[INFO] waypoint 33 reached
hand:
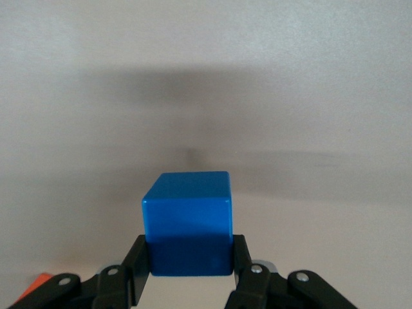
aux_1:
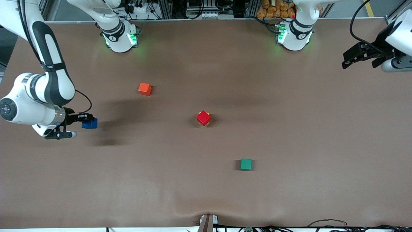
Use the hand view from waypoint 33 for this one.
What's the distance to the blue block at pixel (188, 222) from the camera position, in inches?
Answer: Depth: 5.5 inches.
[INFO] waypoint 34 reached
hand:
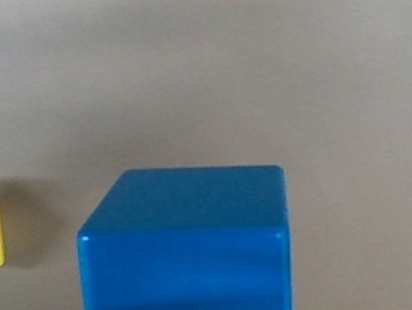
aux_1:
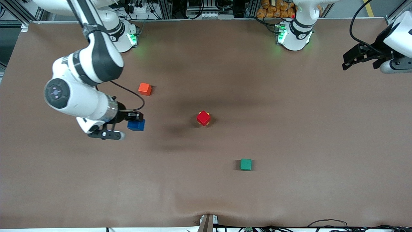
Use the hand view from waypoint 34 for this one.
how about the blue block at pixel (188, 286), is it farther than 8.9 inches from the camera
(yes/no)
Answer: no
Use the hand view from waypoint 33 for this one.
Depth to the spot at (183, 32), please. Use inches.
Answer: I'd say 8.8 inches.
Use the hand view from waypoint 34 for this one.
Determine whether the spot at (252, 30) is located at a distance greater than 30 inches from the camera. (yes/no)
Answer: no
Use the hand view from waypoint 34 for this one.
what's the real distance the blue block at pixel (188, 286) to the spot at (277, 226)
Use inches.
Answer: Just about 1.0 inches.
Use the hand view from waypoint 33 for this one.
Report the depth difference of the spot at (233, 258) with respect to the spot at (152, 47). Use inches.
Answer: Roughly -3.5 inches.
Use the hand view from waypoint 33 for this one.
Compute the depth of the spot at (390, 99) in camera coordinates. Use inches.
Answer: I'd estimate 8.8 inches.
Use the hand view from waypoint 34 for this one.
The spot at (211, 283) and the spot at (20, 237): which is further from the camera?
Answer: The spot at (20, 237) is farther.
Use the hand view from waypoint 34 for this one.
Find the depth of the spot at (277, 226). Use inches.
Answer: It's 5.7 inches away.
